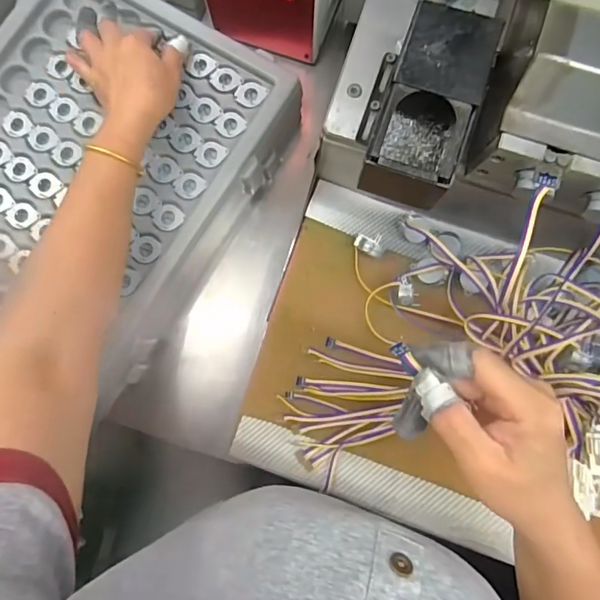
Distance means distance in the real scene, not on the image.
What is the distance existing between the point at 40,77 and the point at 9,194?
4.90 inches

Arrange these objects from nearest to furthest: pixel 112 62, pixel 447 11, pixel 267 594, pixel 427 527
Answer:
pixel 267 594, pixel 447 11, pixel 112 62, pixel 427 527

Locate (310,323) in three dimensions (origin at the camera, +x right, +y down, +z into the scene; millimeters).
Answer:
(9, 20, 446)

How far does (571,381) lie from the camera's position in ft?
1.21

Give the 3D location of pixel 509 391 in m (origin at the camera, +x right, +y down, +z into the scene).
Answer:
(0.105, 0.044, 0.251)

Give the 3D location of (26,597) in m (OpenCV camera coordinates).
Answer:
(-0.115, 0.123, 0.207)

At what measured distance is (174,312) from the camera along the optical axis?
0.48 m

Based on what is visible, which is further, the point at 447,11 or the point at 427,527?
the point at 427,527

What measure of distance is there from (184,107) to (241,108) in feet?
0.18

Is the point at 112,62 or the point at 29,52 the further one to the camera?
the point at 29,52

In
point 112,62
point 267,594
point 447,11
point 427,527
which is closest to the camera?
point 267,594

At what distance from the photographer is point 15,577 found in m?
0.21

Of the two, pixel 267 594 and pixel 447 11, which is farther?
pixel 447 11

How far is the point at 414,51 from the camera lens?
281mm

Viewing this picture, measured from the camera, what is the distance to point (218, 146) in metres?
0.44

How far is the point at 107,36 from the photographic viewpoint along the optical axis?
0.40m

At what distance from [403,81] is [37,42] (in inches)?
15.45

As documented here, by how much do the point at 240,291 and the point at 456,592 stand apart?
0.44 meters

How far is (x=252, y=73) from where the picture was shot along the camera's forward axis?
0.44 m

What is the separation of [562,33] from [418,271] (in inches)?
8.62

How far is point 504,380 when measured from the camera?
25.2 cm

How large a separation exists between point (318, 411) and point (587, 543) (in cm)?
21.7

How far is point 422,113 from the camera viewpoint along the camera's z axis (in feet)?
1.11
